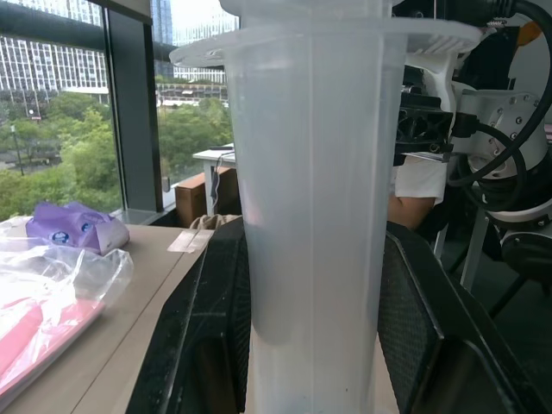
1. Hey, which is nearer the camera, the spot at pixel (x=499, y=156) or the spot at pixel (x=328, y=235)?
spot at pixel (x=328, y=235)
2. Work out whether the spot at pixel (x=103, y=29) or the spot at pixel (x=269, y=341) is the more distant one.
spot at pixel (x=103, y=29)
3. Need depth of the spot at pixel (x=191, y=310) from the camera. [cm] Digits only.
6.2
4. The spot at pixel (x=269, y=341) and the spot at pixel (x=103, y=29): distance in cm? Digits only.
129.3
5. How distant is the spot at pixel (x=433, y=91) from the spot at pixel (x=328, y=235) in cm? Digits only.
17.9
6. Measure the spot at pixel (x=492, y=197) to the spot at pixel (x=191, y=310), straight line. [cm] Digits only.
31.3
